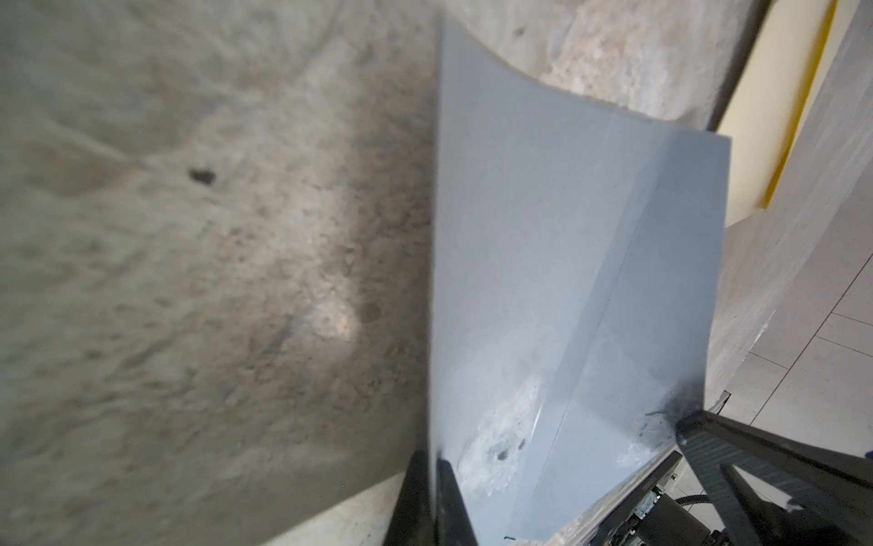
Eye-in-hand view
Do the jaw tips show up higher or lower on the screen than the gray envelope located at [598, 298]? lower
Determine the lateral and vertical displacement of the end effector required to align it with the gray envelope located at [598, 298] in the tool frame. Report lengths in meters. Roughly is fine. 0.07 meters to the right and 0.04 meters up
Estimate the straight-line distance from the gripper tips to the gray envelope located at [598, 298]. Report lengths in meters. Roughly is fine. approx. 0.08 meters
